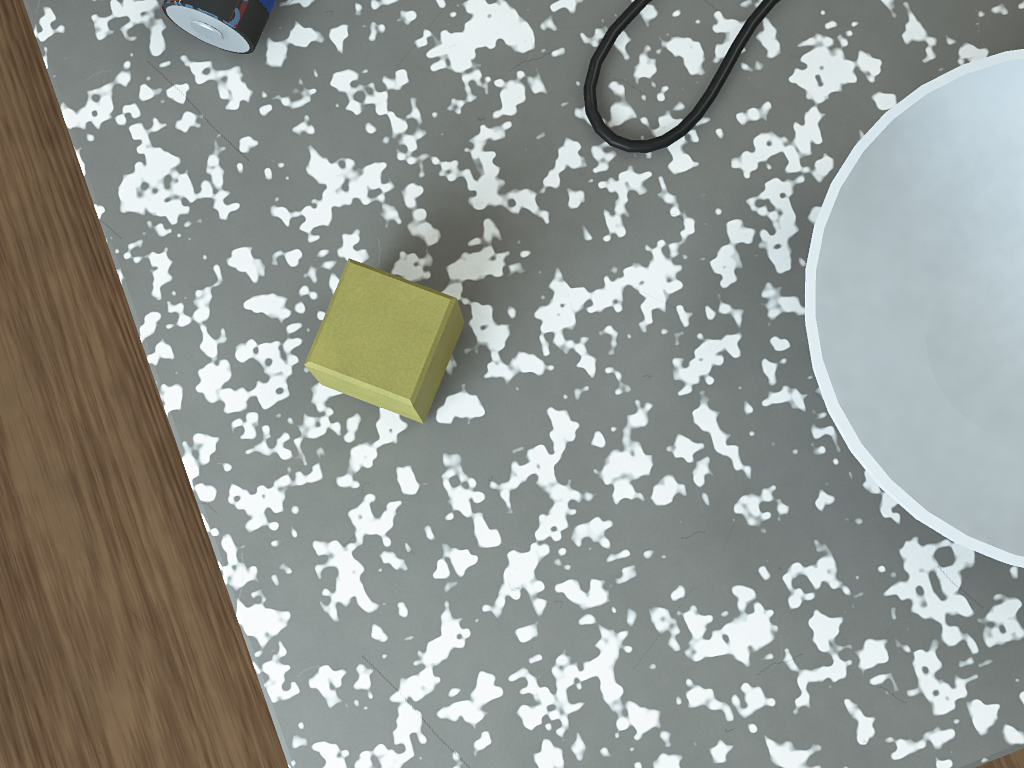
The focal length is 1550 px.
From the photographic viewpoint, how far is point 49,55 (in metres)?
0.537

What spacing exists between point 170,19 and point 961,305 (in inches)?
10.99

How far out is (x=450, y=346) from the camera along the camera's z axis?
50.1 centimetres

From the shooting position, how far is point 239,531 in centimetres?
50.3

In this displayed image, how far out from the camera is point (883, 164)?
1.560 feet

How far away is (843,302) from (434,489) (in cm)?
14.3

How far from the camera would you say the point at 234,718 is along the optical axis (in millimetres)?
1336

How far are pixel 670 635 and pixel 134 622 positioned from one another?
0.953m

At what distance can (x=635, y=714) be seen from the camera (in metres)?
0.486

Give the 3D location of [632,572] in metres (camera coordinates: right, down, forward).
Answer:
(0.038, 0.060, 0.495)

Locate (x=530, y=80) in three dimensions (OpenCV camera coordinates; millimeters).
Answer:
(6, -103, 527)

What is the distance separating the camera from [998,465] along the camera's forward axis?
0.490m

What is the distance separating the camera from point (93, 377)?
139.8cm

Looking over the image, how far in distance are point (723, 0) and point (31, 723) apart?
1.038 metres

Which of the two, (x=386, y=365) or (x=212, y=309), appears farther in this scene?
(x=212, y=309)

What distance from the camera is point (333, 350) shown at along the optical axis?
18.72 inches

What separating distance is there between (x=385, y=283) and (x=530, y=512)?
3.45 inches

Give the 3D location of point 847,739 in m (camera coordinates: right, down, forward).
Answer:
(0.104, 0.110, 0.482)

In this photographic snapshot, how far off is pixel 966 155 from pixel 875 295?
0.171ft

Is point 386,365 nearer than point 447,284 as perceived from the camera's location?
Yes
